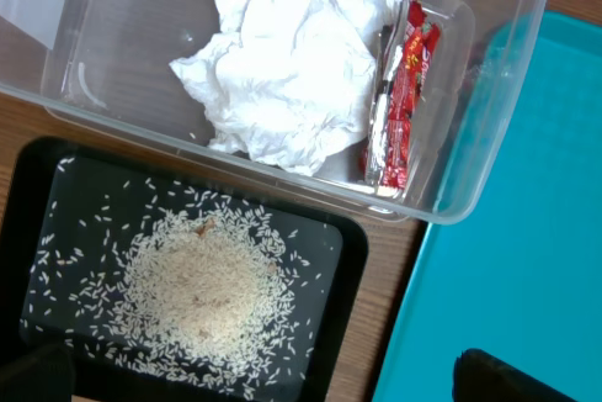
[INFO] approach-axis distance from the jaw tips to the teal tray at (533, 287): 21.7 centimetres
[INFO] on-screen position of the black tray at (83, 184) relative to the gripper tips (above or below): Above
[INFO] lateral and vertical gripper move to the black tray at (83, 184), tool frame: Left 15.1 centimetres, down 4.4 centimetres
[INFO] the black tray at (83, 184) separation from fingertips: 28.6 centimetres
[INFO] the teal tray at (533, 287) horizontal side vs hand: Right
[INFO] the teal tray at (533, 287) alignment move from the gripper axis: Right 23.5 centimetres, down 13.2 centimetres
